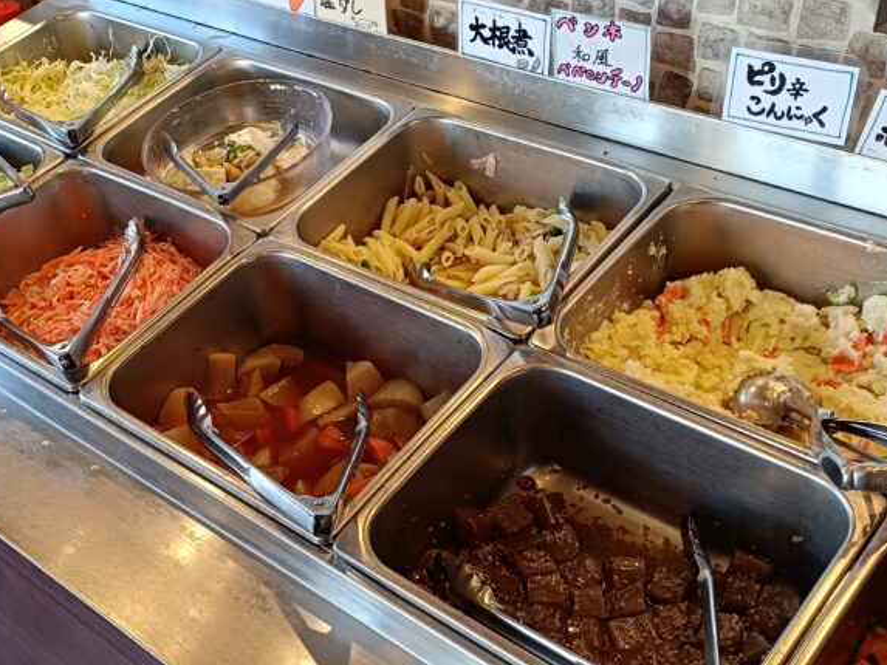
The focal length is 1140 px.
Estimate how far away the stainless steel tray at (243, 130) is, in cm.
143.4
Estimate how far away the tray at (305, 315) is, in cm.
111.9
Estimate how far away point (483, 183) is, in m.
1.166
